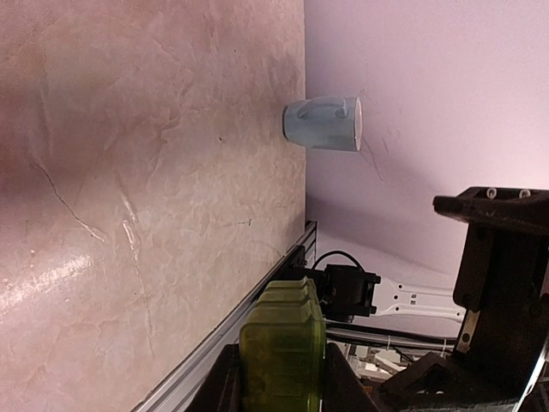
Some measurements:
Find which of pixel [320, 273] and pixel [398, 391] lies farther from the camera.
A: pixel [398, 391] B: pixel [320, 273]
B
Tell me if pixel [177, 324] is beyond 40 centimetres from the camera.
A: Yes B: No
B
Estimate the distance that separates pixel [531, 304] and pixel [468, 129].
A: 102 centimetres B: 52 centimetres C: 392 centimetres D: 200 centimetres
B
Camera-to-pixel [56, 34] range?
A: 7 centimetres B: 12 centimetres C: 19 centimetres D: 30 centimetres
B
